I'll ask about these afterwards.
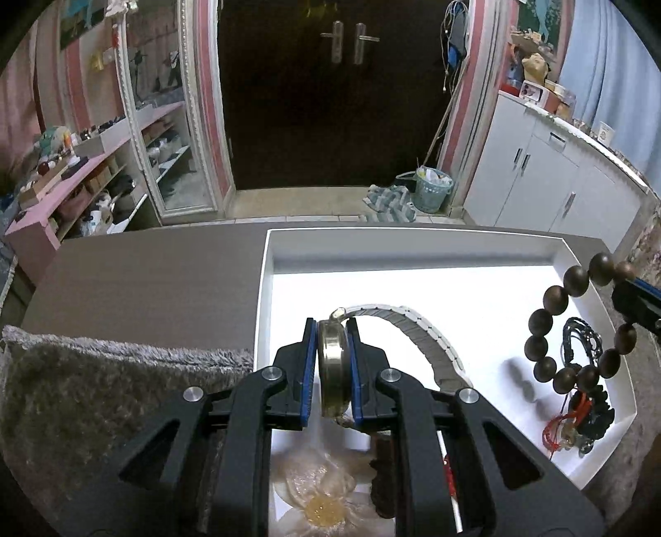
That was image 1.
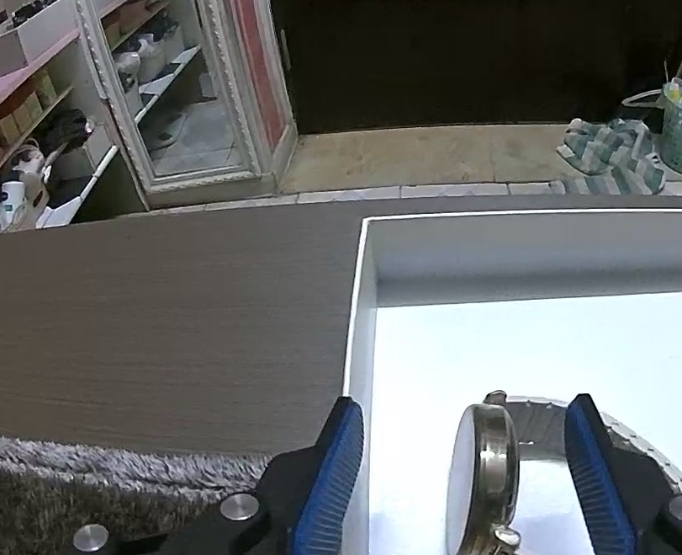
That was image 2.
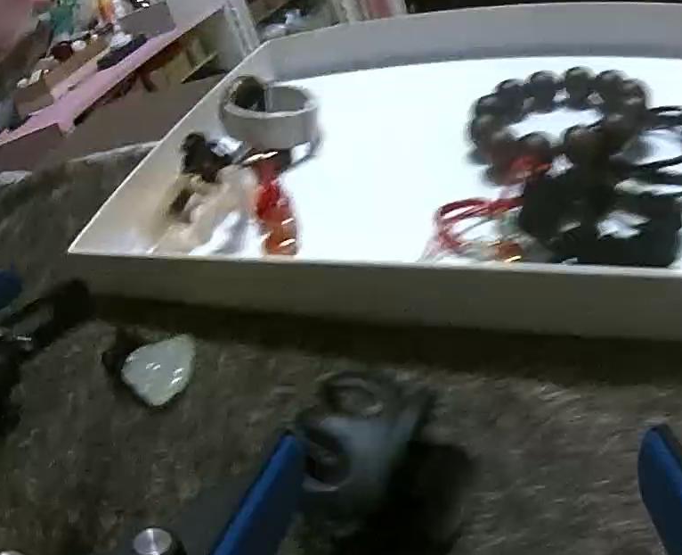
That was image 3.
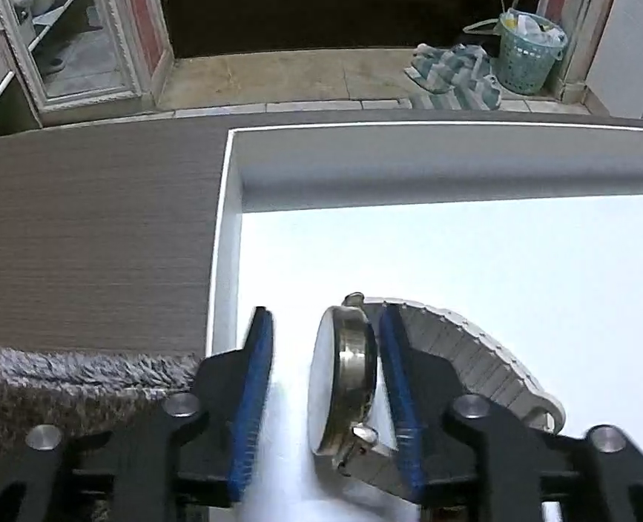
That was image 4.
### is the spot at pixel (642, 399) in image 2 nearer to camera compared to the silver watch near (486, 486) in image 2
No.

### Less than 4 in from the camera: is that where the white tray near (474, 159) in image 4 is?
No.

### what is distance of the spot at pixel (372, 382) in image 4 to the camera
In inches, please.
4.4

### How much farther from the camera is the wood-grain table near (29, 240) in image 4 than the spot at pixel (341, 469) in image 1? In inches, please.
3.1

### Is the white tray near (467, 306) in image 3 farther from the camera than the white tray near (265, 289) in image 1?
Yes.

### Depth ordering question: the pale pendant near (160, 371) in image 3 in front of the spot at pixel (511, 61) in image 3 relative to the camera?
Yes.

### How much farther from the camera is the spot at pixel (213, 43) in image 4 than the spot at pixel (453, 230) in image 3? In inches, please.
53.1

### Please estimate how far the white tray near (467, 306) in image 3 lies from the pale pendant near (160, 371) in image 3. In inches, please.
5.3

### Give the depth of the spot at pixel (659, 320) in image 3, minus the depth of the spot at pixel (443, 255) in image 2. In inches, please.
-1.7

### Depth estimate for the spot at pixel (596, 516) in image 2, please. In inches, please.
3.1

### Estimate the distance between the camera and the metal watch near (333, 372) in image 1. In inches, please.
3.6

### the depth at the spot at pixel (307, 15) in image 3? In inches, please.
84.6

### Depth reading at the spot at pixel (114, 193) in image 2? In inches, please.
60.7

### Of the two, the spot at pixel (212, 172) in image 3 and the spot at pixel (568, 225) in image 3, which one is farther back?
spot at pixel (212, 172) in image 3

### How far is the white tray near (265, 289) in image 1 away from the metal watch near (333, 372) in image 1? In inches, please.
3.2

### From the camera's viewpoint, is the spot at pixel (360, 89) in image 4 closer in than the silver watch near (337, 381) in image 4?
No.

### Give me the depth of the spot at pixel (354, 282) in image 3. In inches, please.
7.5

